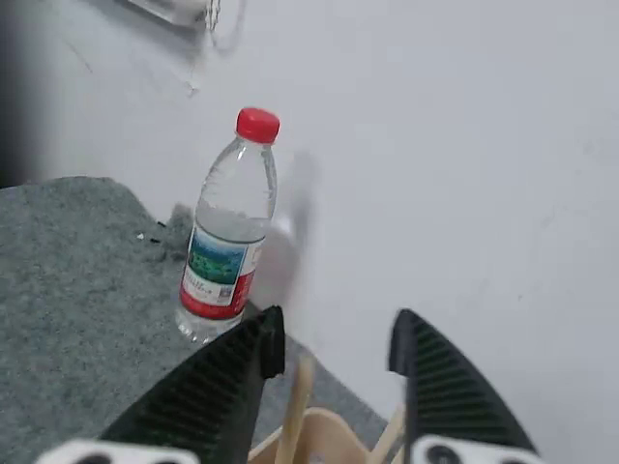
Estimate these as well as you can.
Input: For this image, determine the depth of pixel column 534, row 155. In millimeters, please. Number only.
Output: 281
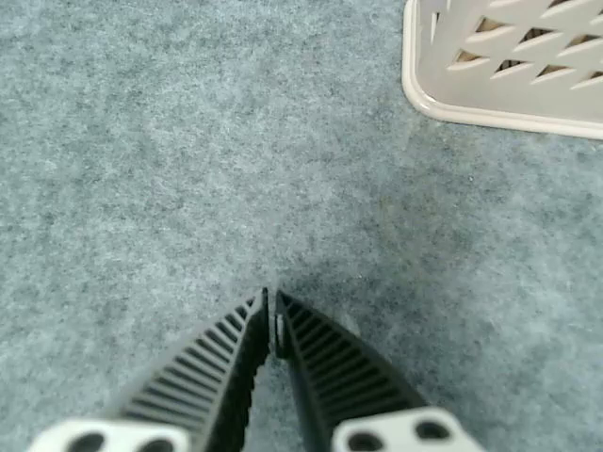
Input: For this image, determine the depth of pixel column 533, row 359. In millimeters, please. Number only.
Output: 152
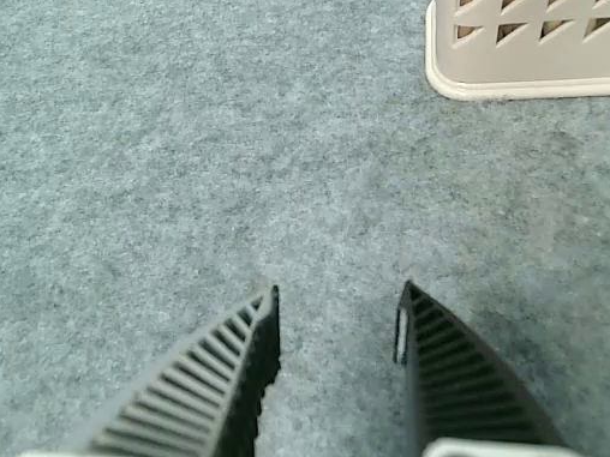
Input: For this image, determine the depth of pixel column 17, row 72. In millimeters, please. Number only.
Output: 247
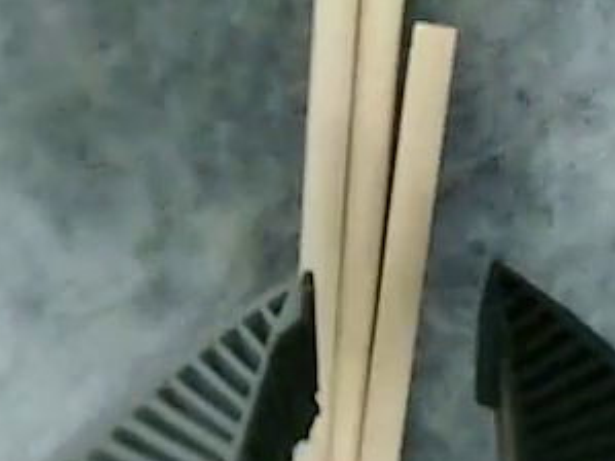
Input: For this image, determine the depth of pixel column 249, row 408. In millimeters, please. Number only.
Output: 102
